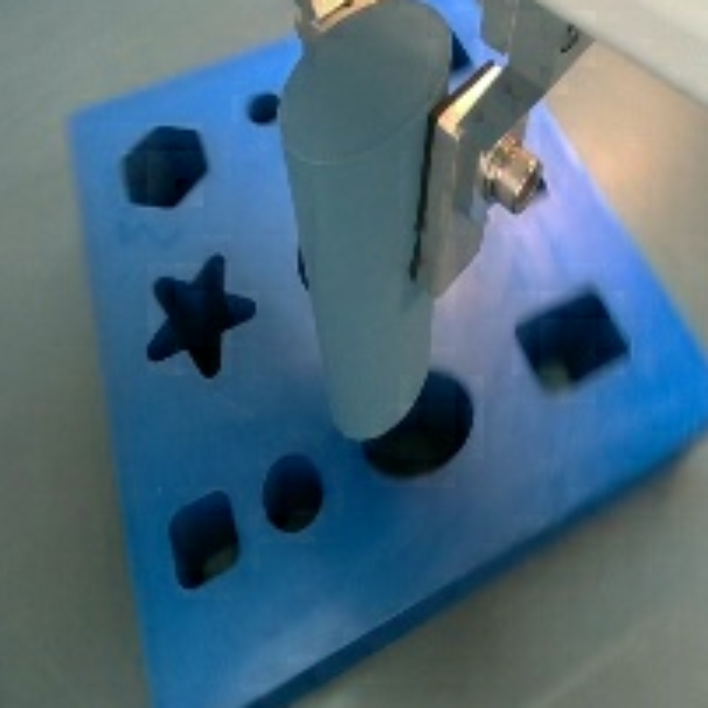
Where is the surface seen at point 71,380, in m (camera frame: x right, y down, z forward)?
(-0.140, 0.010, 0.274)

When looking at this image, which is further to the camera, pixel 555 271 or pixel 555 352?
pixel 555 352

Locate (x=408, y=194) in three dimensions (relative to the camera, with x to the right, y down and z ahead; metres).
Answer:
(0.012, -0.026, 0.119)

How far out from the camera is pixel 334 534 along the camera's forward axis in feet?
0.641

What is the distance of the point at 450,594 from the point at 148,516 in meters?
0.111

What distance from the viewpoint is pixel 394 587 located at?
188 mm

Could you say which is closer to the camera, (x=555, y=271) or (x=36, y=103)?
(x=555, y=271)

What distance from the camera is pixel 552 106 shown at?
0.345m

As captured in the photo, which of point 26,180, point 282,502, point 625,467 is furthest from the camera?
point 26,180

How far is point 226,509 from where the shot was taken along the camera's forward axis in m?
0.214

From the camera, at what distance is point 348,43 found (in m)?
0.120

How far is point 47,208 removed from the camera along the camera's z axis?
315mm

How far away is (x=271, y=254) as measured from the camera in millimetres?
241

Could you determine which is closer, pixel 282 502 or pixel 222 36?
pixel 282 502

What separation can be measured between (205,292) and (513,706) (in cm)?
18.2

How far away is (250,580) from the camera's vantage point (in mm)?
190

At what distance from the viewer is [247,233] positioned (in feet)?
0.805

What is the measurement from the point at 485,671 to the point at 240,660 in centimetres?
10.3

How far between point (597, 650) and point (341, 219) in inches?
7.40

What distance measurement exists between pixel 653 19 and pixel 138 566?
7.44 inches

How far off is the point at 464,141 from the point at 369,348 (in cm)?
5.2

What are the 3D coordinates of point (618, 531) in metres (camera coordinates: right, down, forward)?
(0.118, 0.059, 0.245)

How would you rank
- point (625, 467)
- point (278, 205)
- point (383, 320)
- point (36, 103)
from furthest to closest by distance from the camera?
1. point (36, 103)
2. point (278, 205)
3. point (625, 467)
4. point (383, 320)
